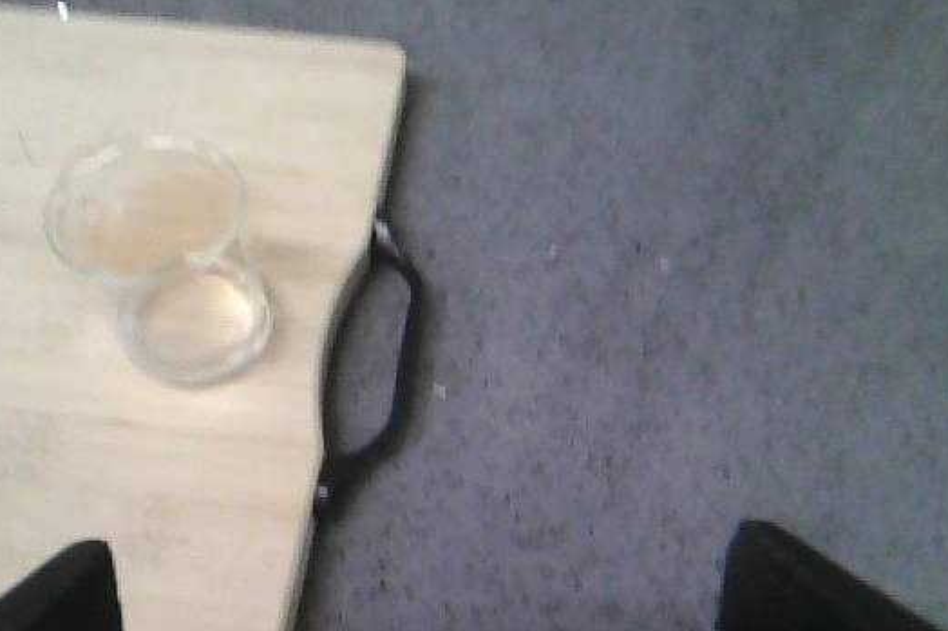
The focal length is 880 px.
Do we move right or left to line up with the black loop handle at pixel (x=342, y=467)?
For the black loop handle at pixel (x=342, y=467), it's left.
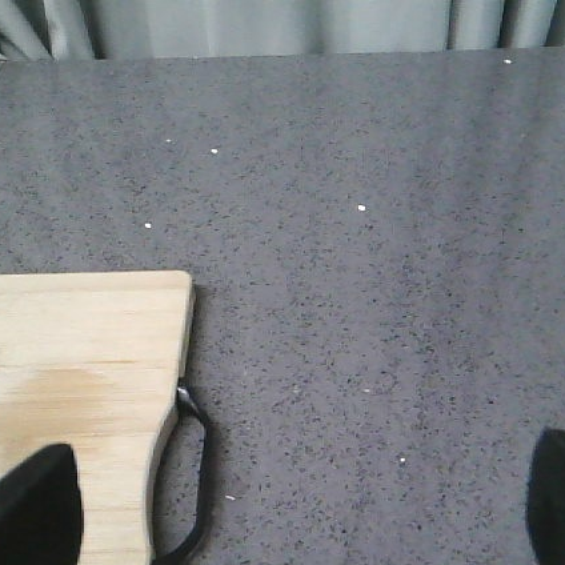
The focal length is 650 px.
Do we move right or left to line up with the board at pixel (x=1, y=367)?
For the board at pixel (x=1, y=367), it's left.
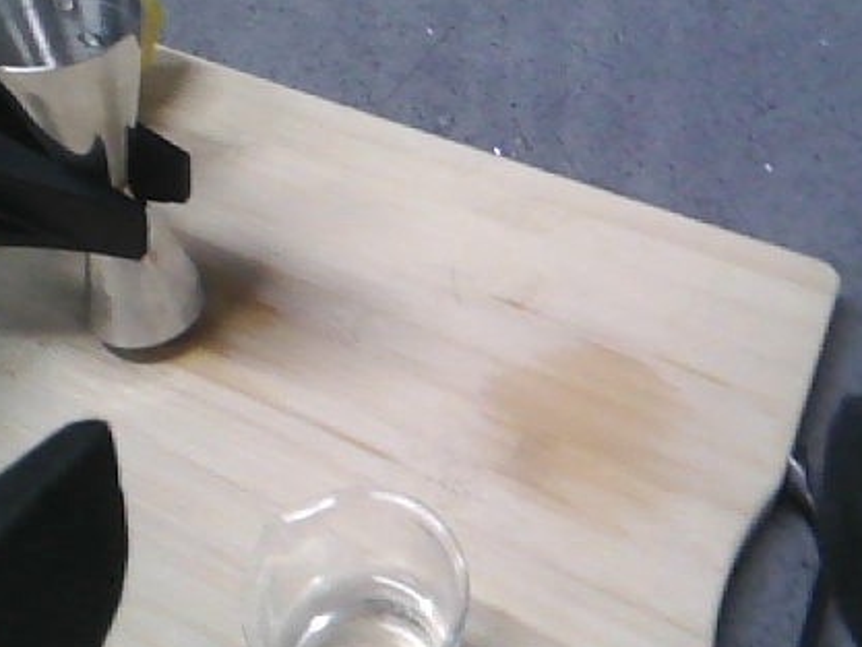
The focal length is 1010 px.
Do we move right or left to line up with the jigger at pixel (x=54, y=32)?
For the jigger at pixel (x=54, y=32), it's left.
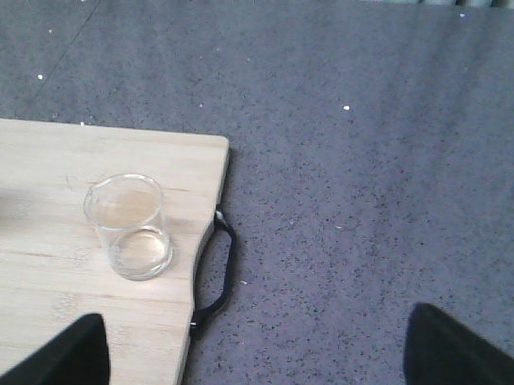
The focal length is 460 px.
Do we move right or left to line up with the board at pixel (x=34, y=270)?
For the board at pixel (x=34, y=270), it's left.
